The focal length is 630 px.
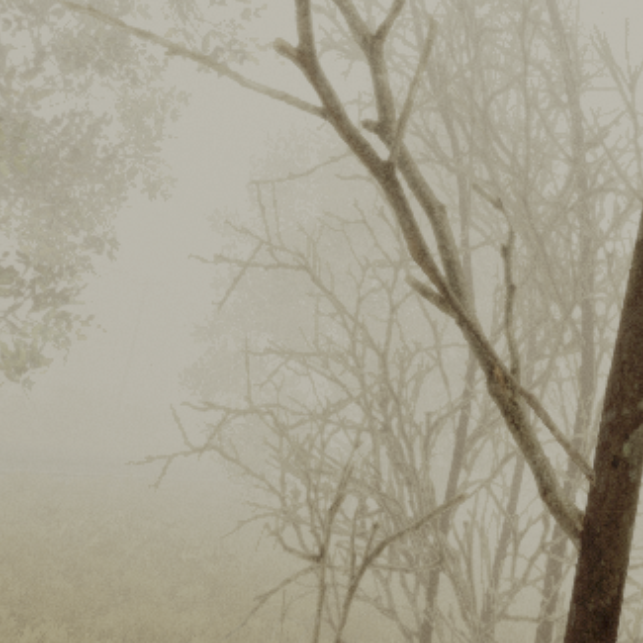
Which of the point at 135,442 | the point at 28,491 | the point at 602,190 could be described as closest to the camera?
the point at 602,190

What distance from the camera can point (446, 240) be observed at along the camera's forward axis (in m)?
2.23

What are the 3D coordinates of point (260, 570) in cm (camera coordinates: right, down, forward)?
(-137, 553, 1369)

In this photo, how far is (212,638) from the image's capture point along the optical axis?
28.9 feet

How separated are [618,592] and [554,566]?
474cm

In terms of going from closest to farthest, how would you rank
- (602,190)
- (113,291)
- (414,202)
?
(602,190) → (414,202) → (113,291)

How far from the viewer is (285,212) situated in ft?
75.1

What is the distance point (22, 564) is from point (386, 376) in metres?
7.69

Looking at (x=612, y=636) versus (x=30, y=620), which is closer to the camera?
(x=612, y=636)

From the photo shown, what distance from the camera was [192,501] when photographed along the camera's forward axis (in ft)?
73.2

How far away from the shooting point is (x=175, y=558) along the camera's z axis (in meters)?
13.2

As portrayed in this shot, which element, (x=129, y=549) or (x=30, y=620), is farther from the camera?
(x=129, y=549)

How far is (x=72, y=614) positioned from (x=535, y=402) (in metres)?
8.97

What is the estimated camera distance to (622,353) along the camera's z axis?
184 cm

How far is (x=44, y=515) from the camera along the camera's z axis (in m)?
14.8

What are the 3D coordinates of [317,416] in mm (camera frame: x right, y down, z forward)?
(-48, 967, 6283)

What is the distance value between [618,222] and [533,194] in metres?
2.31

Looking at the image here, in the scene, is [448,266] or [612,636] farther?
[448,266]

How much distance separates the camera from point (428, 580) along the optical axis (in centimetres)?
638

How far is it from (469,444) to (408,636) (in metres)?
2.10
